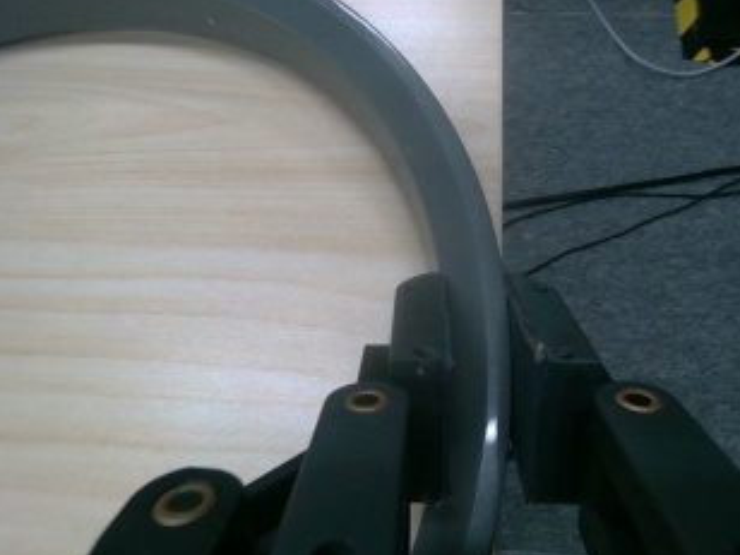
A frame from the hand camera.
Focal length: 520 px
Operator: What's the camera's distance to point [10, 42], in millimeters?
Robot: 186 mm.
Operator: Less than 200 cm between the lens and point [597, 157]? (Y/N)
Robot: Y.
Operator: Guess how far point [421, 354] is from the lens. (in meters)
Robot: 0.075 m.
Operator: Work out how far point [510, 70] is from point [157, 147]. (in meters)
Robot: 0.980 m.
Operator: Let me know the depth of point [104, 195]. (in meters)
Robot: 0.154 m.
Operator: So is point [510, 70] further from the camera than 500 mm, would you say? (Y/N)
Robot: Y.
